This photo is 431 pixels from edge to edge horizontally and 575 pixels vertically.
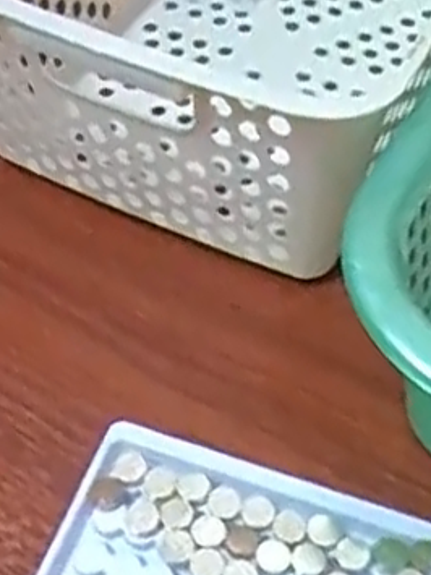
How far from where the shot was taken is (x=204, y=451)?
0.332m

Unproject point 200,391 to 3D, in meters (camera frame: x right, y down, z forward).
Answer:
(-0.006, 0.041, 0.380)

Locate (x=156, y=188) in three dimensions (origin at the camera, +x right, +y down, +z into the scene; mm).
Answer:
(-25, -41, 396)

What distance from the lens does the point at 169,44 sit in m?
0.511

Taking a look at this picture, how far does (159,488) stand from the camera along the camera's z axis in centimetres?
32.3

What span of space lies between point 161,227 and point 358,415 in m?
0.122

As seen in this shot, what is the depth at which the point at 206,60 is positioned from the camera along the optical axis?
0.508 meters

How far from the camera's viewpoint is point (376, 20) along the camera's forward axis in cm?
52.8

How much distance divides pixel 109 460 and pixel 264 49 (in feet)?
0.880

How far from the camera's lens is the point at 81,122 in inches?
15.39

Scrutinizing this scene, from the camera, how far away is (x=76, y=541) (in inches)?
12.56

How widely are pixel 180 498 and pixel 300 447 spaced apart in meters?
0.070

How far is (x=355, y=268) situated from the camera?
0.289 metres

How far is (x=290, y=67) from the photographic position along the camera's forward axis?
1.639 ft

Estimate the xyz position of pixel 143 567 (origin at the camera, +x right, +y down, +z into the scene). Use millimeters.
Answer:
(-24, 93, 315)

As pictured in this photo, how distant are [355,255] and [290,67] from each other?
23.3 centimetres
